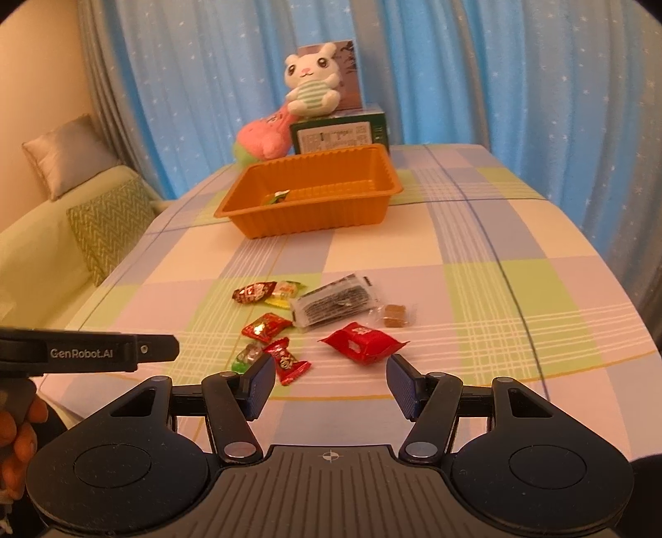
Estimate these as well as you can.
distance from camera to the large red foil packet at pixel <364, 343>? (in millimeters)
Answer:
243 mm.
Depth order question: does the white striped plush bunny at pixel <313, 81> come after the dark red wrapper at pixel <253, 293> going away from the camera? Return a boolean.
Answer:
True
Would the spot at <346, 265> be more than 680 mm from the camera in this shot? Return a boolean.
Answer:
False
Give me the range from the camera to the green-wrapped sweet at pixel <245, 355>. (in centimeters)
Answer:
27.2 cm.
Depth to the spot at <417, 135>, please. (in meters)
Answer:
0.865 m.
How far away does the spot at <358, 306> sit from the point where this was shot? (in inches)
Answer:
11.9 in.
